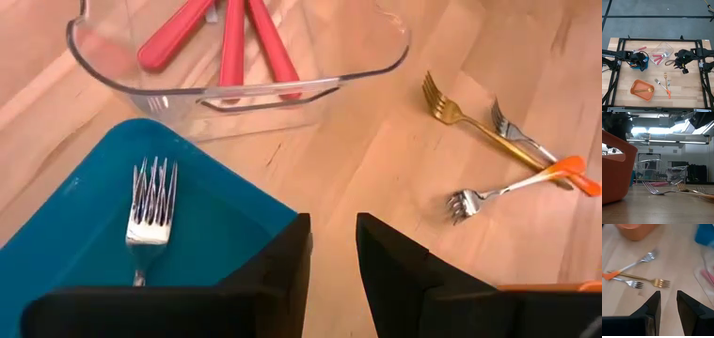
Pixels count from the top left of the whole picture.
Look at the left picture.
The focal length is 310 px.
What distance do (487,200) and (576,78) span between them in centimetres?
22.8

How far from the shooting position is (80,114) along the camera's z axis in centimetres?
21.4

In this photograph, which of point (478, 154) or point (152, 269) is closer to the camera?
point (152, 269)

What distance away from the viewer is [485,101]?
324 millimetres

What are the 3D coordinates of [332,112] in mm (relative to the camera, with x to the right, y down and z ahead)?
(25, -53, 270)

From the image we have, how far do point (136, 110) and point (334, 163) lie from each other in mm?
160

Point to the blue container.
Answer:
[56, 254]

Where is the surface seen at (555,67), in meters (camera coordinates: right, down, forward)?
(0.307, -0.128, 0.368)

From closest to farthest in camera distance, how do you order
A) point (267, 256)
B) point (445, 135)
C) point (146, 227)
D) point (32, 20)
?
point (267, 256), point (146, 227), point (32, 20), point (445, 135)

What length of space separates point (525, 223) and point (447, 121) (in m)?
0.131

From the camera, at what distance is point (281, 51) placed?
25.4 centimetres

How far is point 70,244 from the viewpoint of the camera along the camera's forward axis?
181mm

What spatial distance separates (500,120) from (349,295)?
0.243 meters

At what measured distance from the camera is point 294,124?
0.846 ft

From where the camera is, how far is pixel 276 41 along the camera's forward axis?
10.04 inches

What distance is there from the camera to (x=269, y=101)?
0.256 meters

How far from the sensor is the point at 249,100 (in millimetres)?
250

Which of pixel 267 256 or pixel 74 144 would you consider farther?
pixel 74 144
